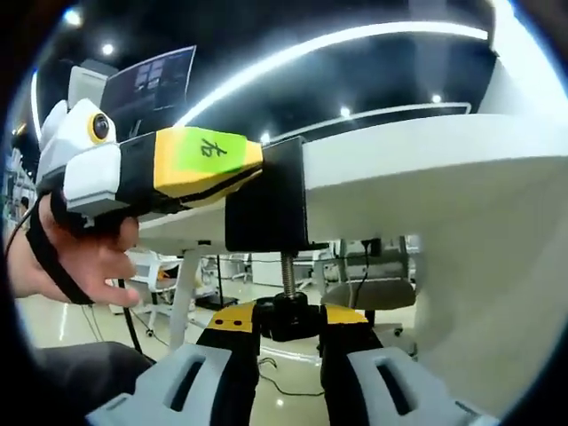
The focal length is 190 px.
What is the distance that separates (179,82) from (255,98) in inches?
89.92

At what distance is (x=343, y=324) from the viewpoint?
0.077 meters

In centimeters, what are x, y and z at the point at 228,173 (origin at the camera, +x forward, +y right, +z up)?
(7.8, -2.8, 1.7)

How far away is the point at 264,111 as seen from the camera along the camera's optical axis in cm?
280.6

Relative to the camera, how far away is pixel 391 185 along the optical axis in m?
0.079

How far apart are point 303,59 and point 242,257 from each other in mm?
3308

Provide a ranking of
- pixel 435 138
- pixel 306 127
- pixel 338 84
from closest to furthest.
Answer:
pixel 435 138, pixel 338 84, pixel 306 127

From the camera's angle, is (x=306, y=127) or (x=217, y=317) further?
(x=306, y=127)

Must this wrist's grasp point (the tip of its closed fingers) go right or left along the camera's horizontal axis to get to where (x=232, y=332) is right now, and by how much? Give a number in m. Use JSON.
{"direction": "left", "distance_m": 0.039}

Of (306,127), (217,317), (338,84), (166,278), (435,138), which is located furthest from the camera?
(306,127)

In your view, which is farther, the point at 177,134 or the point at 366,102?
the point at 366,102

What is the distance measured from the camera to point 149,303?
42.21 inches

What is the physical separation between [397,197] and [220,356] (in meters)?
0.117

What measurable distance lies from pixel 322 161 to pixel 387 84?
10.486 ft

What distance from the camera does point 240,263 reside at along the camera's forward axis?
3212mm

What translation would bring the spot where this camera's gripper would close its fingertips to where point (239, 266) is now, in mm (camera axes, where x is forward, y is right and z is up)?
(3073, -975, -919)

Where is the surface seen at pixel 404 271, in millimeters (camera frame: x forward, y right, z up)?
(985, 702, -366)

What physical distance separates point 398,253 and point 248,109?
2960 mm

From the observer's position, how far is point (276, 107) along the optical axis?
2.753 metres

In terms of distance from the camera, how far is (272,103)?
8.657 ft

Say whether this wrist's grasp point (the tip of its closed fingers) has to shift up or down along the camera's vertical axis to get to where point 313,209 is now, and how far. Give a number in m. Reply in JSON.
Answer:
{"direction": "up", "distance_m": 0.058}

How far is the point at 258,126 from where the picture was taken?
3.174m

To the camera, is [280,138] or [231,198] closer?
[231,198]

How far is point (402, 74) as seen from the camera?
6.110 ft

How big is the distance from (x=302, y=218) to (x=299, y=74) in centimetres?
278.3

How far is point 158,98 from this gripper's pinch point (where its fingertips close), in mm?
937

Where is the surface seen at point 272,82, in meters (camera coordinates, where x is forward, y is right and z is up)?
(2.220, -0.294, 1.878)
